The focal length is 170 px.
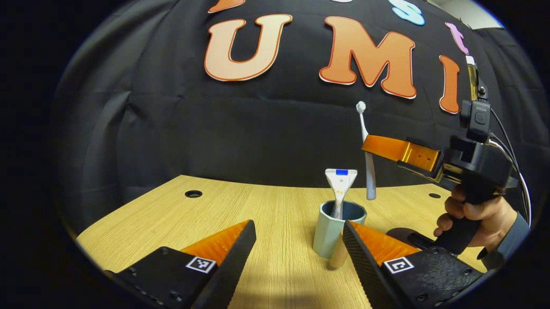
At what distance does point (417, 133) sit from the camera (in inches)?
19.01

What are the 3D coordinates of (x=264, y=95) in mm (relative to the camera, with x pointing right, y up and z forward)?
(-39, 217, 526)

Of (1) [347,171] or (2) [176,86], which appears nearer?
(1) [347,171]

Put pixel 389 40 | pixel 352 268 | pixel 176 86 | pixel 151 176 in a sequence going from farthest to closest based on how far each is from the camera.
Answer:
pixel 151 176
pixel 176 86
pixel 389 40
pixel 352 268

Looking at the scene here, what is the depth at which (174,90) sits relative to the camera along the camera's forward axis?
0.557 m

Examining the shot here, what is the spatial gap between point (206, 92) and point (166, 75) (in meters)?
0.253

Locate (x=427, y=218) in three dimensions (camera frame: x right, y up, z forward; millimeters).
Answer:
(435, -223, 310)

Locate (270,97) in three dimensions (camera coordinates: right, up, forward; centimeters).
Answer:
(-1.7, 20.8, 52.5)

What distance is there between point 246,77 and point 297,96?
0.189m

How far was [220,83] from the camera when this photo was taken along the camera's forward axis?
1.738ft

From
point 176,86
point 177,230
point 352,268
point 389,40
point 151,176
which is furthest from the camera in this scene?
point 151,176

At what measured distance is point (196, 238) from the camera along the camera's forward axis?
0.288 metres

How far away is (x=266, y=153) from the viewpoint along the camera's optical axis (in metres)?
0.587

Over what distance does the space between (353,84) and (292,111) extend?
233 millimetres

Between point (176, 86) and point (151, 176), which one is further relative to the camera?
point (151, 176)

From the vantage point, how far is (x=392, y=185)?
0.575 metres

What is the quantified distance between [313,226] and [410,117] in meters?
0.552

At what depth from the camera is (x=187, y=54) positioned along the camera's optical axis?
20.04 inches

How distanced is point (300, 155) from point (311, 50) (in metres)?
0.412

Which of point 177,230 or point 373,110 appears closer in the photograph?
point 177,230

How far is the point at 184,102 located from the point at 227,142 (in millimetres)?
259

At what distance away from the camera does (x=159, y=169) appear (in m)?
0.670

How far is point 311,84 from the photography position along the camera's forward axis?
49.3 centimetres
